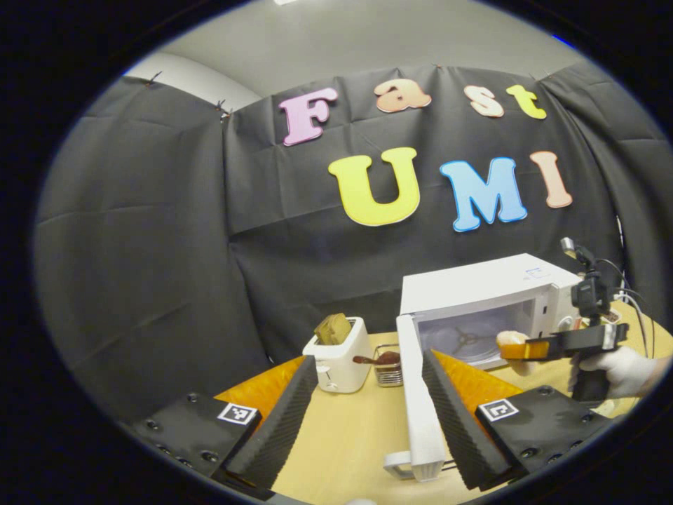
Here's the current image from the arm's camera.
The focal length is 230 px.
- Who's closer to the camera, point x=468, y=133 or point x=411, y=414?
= point x=411, y=414
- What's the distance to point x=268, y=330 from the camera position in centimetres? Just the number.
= 91.7
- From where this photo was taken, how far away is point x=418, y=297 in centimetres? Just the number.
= 48.9
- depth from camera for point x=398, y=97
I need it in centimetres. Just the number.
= 76.2
